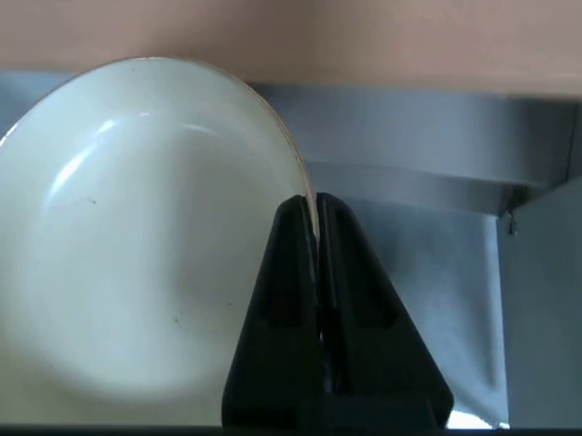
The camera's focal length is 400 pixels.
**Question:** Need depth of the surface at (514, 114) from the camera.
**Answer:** approximately 51.0 centimeters

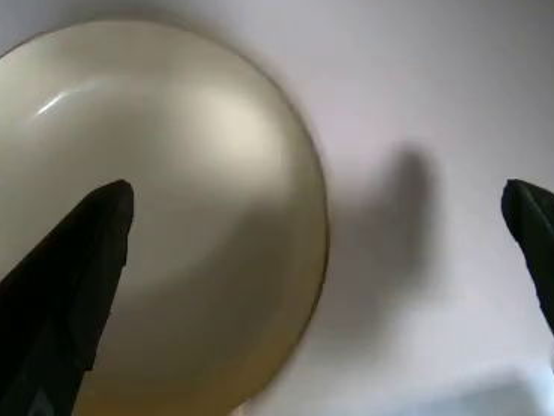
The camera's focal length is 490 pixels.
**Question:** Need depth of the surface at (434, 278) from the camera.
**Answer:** approximately 16.9 centimeters

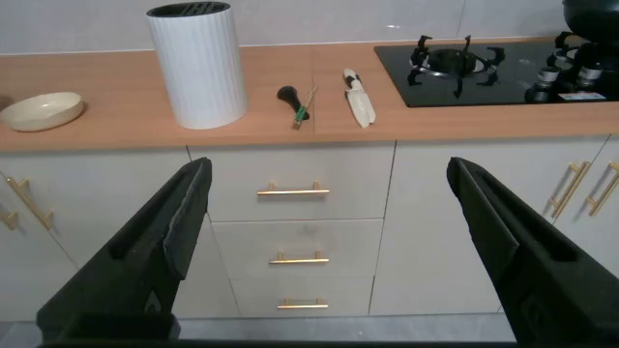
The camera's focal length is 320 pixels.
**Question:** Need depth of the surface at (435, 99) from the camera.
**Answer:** approximately 63.9 centimeters

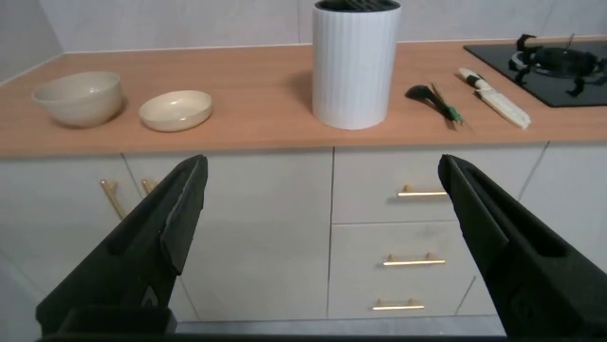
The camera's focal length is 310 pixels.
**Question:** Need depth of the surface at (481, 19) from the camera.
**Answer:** approximately 92.6 centimeters

